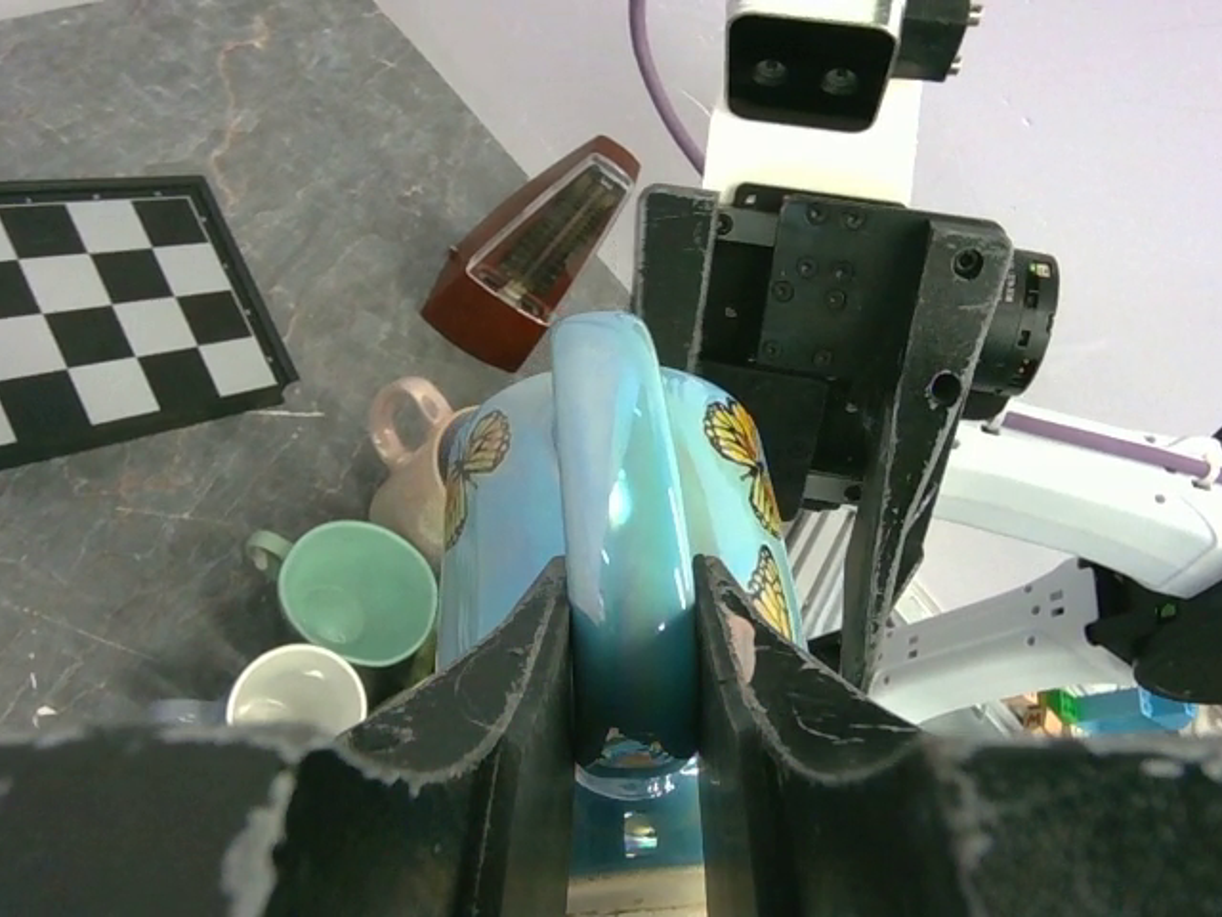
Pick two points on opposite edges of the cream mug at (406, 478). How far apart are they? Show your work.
Real size ~ 10.2 cm
Opposite edges: (397, 534), (425, 378)
Size in the image = sqrt((425 - 397)**2 + (534 - 378)**2) = 158 px
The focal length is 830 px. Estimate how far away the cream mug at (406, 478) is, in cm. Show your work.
Depth = focal length * real size / size in the image = 830 * 10.2 / 158 = 53.6 cm
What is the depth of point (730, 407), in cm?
19.1
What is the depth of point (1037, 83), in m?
0.61
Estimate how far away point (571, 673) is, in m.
0.09
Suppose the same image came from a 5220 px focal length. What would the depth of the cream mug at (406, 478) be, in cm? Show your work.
Depth = focal length * real size / size in the image = 5220 * 10.2 / 158 = 337.0 cm
